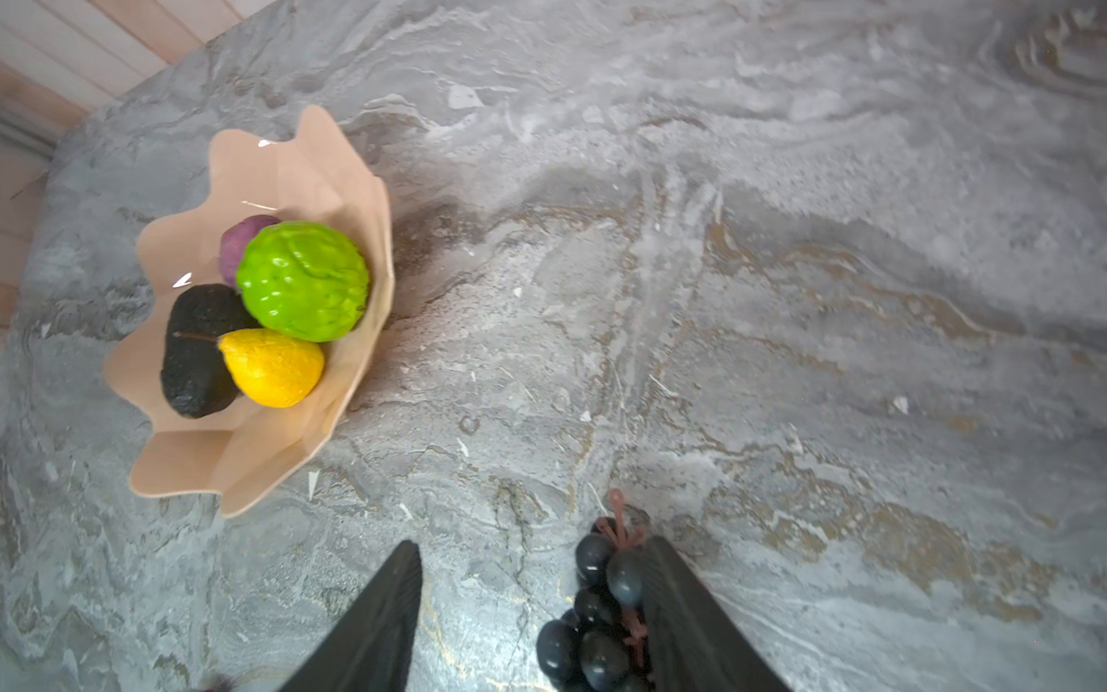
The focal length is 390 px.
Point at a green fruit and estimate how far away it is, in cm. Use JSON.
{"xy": [301, 277], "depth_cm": 22.9}
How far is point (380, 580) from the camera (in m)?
0.08
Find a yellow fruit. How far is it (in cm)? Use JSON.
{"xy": [274, 364], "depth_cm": 25.0}
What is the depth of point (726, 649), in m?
0.06
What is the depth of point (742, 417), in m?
0.19
